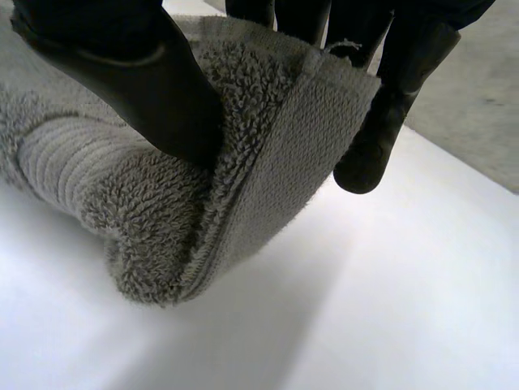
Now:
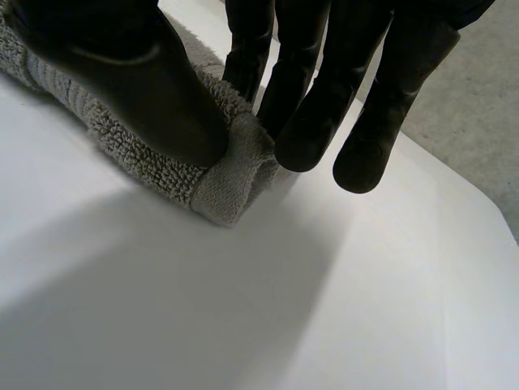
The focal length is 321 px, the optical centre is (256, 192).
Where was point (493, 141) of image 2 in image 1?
out of view
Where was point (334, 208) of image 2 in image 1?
[430, 300]
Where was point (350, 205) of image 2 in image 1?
[441, 293]
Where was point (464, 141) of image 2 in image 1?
out of view
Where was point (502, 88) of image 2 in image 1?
out of view
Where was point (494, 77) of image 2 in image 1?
out of view
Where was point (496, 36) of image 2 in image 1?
out of view
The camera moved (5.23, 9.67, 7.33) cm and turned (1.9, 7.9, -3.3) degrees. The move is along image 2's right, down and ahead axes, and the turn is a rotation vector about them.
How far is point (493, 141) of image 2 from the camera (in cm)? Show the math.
Same point in image 1: out of view, so can't triangulate
Estimated depth ≈ 51.3 cm
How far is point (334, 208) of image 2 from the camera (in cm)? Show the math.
Same point in image 1: (430, 300)
Lens distortion: small
Without the rotation = (430, 300) rotated by (-1.9, -7.9, 3.3) degrees = (372, 313)
Disparity in y = 313 − 208 = 105 px
Pixels from centre = 313 − 192 = 121 px
Depth = (focal length × move down − pixels from centre × move ahead) ÷ disparity = (321 × 9.67 − 121 × 7.33) ÷ 105 = (3104.07 − 886.93) ÷ 105 = 2217.14 ÷ 105 = 21.1 cm
